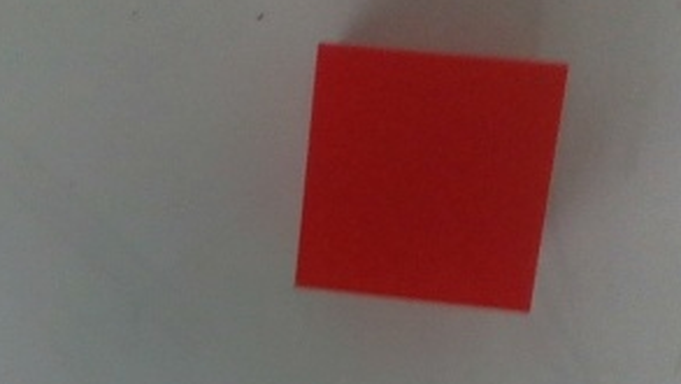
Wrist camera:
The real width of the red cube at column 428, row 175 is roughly 4.7 cm.
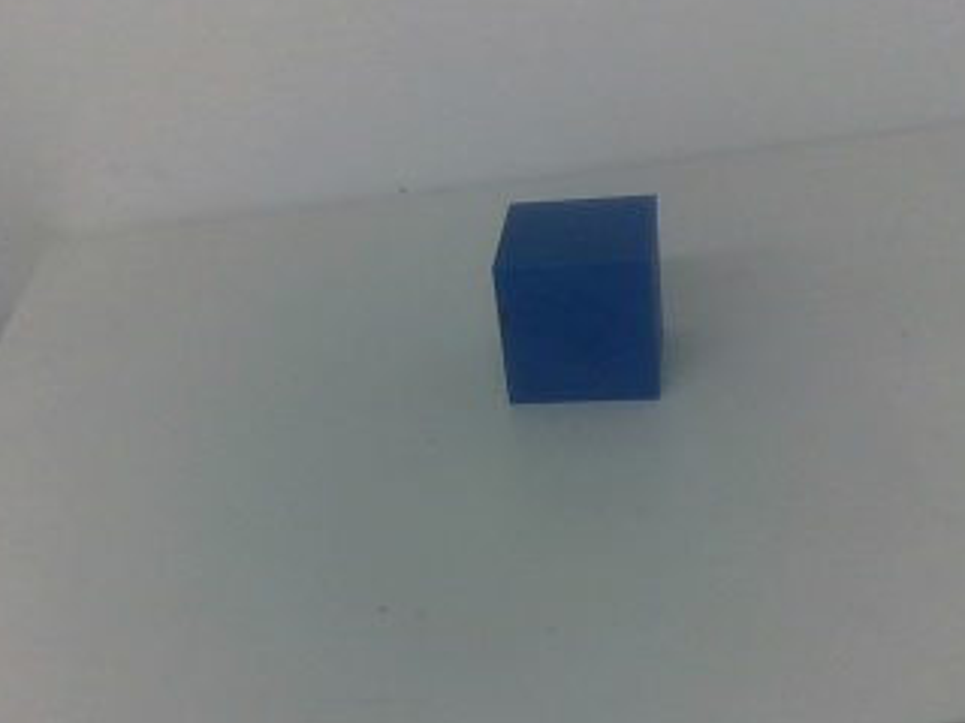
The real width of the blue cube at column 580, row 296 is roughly 4.9 cm.
